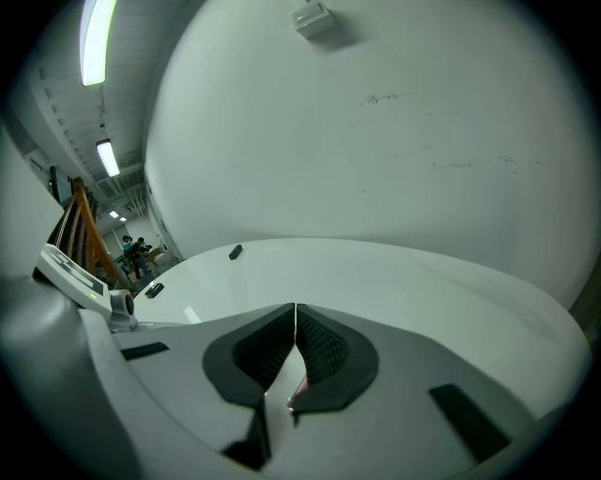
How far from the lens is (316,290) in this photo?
24.8 centimetres

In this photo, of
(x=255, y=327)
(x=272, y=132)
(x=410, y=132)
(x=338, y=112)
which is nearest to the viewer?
(x=255, y=327)

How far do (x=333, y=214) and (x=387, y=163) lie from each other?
0.583 ft

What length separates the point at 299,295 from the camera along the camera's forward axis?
247mm

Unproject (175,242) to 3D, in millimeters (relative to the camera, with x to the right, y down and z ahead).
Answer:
(-2267, 102, 2138)

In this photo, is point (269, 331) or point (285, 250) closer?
point (269, 331)

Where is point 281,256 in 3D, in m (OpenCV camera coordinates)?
(-0.048, 0.055, 0.395)

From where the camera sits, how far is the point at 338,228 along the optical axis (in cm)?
38.1

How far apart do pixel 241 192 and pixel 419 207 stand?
571mm

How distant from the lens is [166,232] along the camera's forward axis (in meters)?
2.415

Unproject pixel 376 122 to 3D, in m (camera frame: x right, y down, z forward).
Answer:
(0.158, -0.234, 0.221)

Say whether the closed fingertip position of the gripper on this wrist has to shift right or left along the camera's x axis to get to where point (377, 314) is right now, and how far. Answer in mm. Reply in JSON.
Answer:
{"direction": "right", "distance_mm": 120}

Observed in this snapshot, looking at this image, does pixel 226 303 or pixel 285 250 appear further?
pixel 285 250

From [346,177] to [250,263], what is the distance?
34.8 centimetres

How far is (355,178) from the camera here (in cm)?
30.0

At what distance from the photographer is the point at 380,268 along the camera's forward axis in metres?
0.247

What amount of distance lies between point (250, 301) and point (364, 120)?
440mm

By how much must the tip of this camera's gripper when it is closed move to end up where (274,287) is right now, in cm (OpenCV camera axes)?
(-4.2, 5.2, 17.8)

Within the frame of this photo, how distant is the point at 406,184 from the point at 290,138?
0.987ft

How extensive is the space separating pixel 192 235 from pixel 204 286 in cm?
112.3

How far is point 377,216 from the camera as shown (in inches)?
12.24

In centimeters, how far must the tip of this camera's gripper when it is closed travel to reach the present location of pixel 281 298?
16.0

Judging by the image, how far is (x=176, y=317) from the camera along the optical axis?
25.2 centimetres

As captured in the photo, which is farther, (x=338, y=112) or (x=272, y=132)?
(x=272, y=132)

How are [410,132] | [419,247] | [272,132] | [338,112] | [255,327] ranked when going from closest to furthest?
1. [255,327]
2. [410,132]
3. [338,112]
4. [419,247]
5. [272,132]

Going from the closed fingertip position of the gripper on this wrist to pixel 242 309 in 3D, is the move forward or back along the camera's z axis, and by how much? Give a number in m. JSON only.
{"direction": "forward", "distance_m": 0.139}

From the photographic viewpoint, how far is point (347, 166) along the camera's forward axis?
296mm
